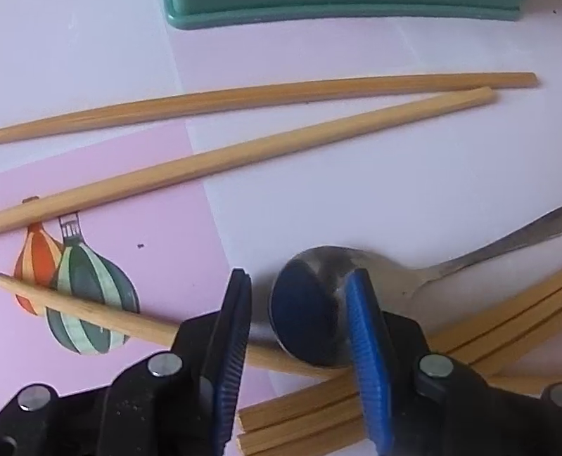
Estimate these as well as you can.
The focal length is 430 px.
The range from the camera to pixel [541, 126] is 0.172 m.
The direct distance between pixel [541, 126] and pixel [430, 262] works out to 0.095 m.
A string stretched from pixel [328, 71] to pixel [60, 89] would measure 0.101 m.
